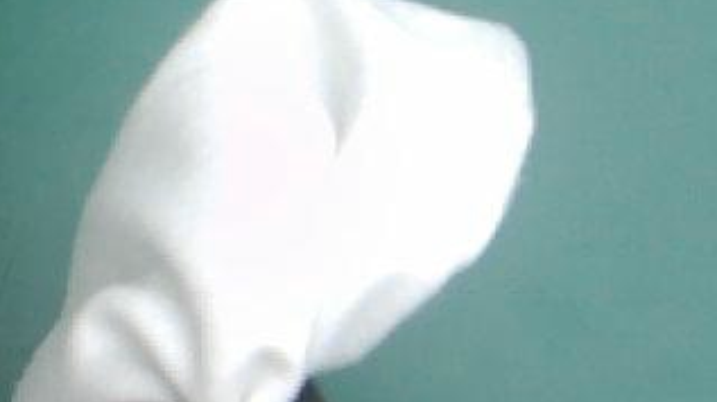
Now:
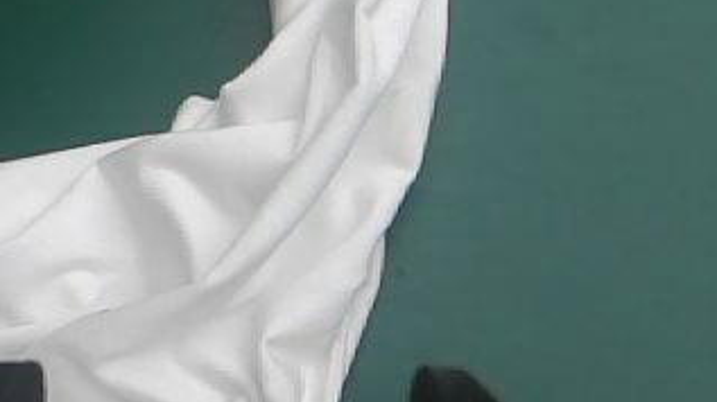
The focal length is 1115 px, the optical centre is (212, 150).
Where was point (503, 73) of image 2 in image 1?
[493, 399]
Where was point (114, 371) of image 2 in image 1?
out of view
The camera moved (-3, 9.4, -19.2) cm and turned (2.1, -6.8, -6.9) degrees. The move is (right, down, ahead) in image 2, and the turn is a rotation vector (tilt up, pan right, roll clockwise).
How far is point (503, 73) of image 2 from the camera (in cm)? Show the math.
In image 1: (493, 399)
Lens distortion: small
With the camera's turn undone = (493, 399) rotated by (-2.1, 6.8, 6.9) degrees = (605, 494)
Disparity in y = 494 - 73 = 421 px
Pixels from centre = 494 - 150 = 344 px
Depth = (focal length · move down - pixels from centre · move ahead) / disparity = (1115 · 9.4 - 344 · (-19.2)) / 421 = (10481 - (-6604.8)) / 421 = 17085.8 / 421 = 40.6 cm
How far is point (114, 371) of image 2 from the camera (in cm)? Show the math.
In image 1: out of view, so can't triangulate
Estimated depth ≈ 36.8 cm
